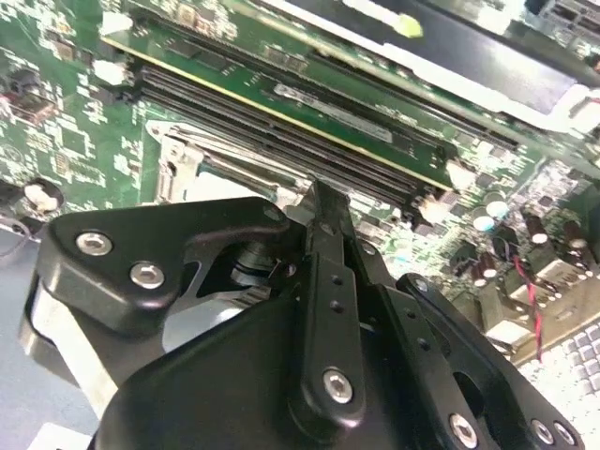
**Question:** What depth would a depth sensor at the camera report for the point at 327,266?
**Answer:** 0.10 m

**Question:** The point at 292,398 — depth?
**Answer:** 0.06 m

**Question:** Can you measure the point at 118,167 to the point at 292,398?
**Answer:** 0.18 m

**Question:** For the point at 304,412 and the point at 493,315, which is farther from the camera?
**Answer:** the point at 493,315

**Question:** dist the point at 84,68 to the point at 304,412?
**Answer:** 0.18 m

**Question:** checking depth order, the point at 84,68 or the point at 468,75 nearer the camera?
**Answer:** the point at 468,75

